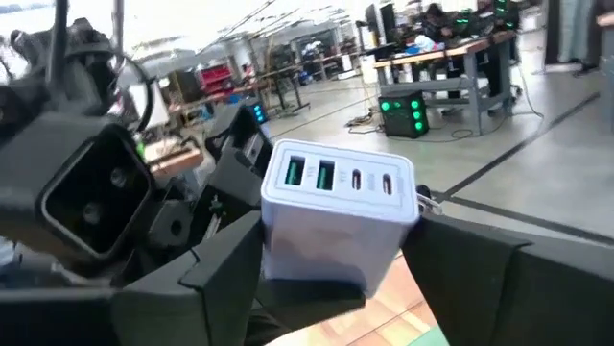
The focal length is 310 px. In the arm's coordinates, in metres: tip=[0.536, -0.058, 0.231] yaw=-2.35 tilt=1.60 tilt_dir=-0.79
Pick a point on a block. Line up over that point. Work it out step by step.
Block: pixel (335, 226)
Going straight down, the gripper lands at: (336, 225)
Gap right in the image ≈ 0.001 m
Gap up in the image ≈ -0.016 m
Image right, in the arm's axes = (cos(yaw), sin(yaw)) = (cos(-2.35), sin(-2.35)) = (-0.703, -0.711)
Image up, in the arm's axes = (-sin(yaw), cos(yaw)) = (0.711, -0.703)
Move = gap right × image right + gap up × image up = 0.001 × (-0.703, -0.711) + (-0.016) × (0.711, -0.703) = (-0.012, 0.011) m
Target = tip + move = (0.536, -0.058) + (-0.012, 0.011) = (0.524, -0.047) m
Distance to move = √((-0.012)² + 0.011²) = 0.016 m
Lined up before the move (within 0.02 m)? 0.016 < 0.02, so yes
